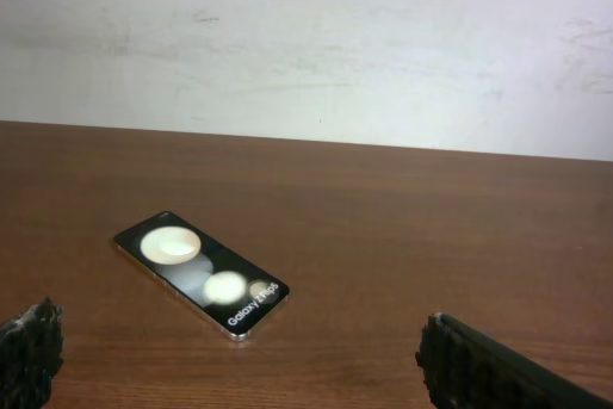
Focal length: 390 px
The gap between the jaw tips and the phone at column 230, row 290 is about twenty-four centimetres.
